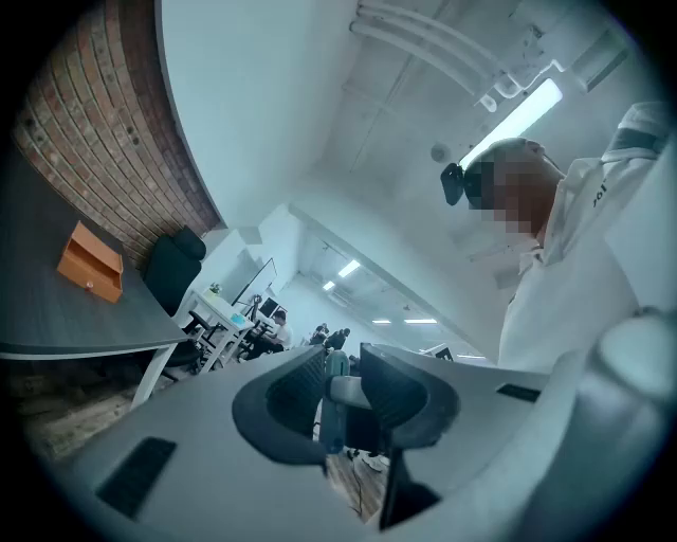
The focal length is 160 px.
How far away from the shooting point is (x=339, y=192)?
2015 millimetres

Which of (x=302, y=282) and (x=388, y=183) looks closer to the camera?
(x=388, y=183)

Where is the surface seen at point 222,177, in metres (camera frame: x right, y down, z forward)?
(-0.846, -0.652, 0.913)

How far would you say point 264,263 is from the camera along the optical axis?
108.06 inches

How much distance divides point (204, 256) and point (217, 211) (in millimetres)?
407

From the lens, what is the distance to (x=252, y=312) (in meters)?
2.865

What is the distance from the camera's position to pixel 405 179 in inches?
74.43

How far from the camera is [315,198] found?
6.135 feet

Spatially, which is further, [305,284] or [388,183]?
[305,284]

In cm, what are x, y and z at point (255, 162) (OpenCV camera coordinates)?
(-70.3, -87.5, 110.3)

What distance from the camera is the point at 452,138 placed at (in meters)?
1.180

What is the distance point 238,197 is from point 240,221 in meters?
0.263

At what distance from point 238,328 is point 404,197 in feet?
8.509

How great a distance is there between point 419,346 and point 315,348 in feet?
21.854

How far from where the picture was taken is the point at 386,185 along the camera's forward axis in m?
2.119

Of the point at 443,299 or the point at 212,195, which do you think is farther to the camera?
the point at 443,299

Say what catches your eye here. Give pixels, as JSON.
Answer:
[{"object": "box", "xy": [90, 266]}]

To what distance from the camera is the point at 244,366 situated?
2.70 inches
